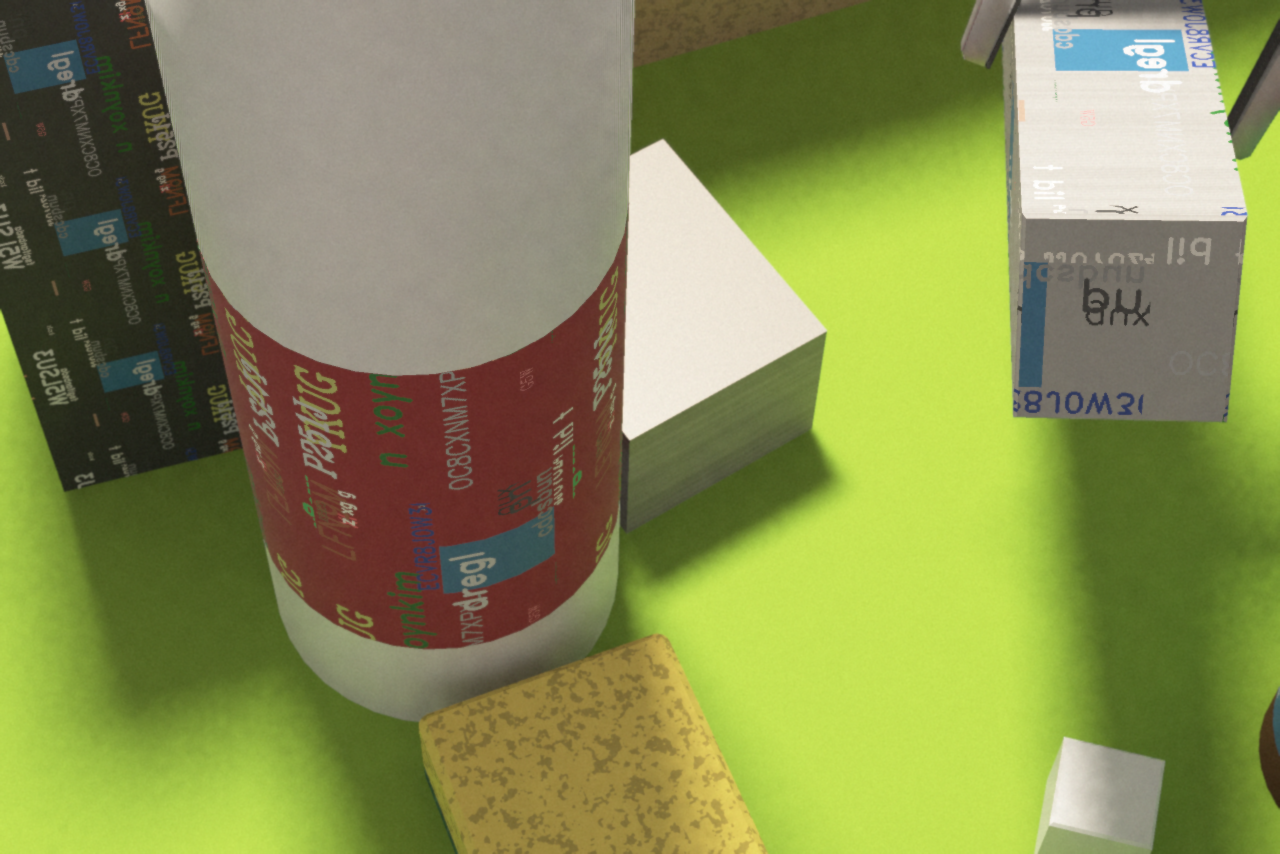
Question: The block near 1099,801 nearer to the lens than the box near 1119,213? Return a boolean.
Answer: false

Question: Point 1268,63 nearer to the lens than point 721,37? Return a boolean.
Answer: true

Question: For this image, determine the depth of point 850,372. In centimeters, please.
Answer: approximately 65.4 cm

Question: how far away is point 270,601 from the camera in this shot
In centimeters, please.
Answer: approximately 61.3 cm

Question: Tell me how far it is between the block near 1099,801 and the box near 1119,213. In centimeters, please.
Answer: approximately 16.7 cm

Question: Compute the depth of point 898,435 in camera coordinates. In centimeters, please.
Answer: approximately 64.4 cm

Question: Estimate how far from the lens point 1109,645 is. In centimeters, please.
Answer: approximately 61.1 cm

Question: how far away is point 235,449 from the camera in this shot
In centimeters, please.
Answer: approximately 63.5 cm

